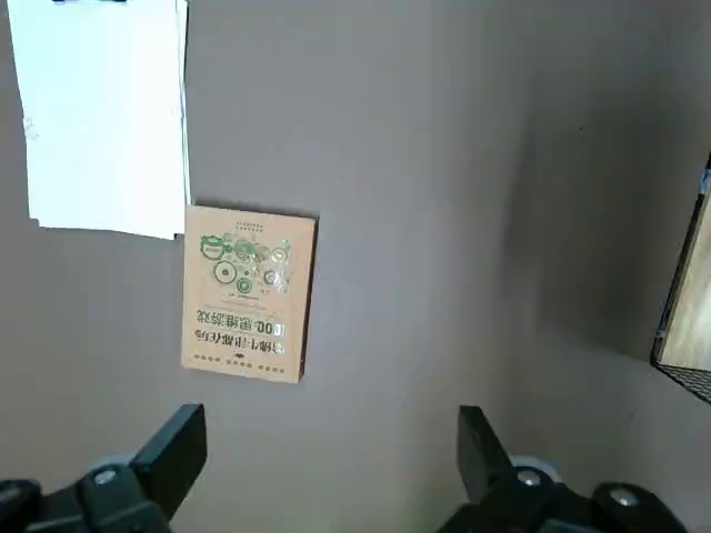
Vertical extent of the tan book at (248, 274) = 1.6 cm.
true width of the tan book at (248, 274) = 17.2 cm.
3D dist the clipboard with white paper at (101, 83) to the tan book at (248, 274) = 31.0 cm.
